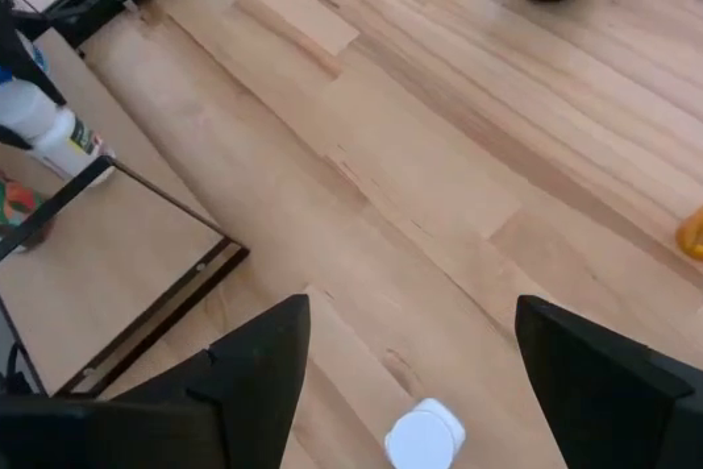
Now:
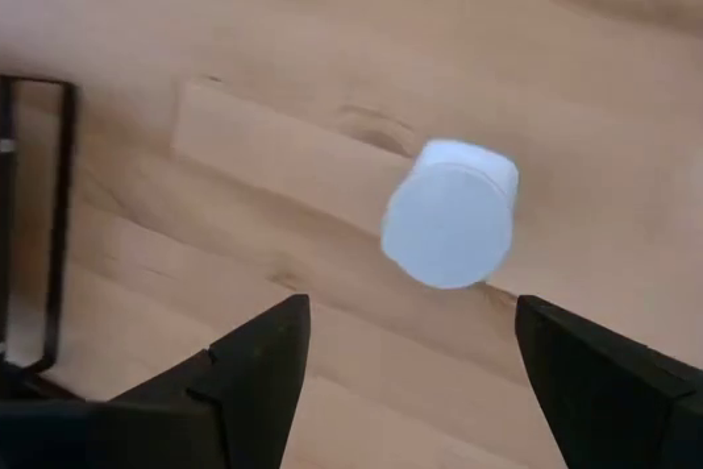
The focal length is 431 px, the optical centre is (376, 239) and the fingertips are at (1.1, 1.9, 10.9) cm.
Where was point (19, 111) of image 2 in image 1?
[218, 255]
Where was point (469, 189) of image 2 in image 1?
[438, 433]
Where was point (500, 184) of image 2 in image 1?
[455, 438]
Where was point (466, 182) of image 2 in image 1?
[439, 427]
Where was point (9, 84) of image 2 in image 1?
[228, 243]
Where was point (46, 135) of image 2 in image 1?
[216, 267]
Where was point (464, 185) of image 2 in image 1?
[437, 428]
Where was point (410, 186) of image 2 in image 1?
[408, 418]
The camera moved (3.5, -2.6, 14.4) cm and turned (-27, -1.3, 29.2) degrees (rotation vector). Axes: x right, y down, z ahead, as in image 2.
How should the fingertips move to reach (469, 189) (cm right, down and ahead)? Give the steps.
In image 1: (438, 433)
Lens distortion: small, but the shift is too small to rely on once the turn is undone
Estimated depth ≈ 12.7 cm
Right of the camera = (x - centre x) × depth / focal length = (469 - 376) × 12.7 / 431 = 2.7 cm
Down from the camera = (y - centre y) × depth / focal length = (189 - 239) × 12.7 / 431 = -1.5 cm
From the fingertips = (right, down, depth) - fingertips = (2.7, -1.5, 12.7) - (1.1, 1.9, 10.9) = (1.6, -3.4, 1.8) cm
Between the fingers? no
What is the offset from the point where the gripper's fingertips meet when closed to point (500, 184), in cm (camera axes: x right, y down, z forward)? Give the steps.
In image 1: (455, 438)
Lens distortion: small, but the shift is too small to rely on once the turn is undone
Estimated depth ≈ 13.0 cm
Right of the camera = (x - centre x) × depth / focal length = (500 - 376) × 13.0 / 431 = 3.7 cm
Down from the camera = (y - centre y) × depth / focal length = (184 - 239) × 13.0 / 431 = -1.7 cm
From the fingertips = (right, down, depth) - fingertips = (3.7, -1.7, 13.0) - (1.1, 1.9, 10.9) = (2.6, -3.6, 2.1) cm
Between the fingers? no
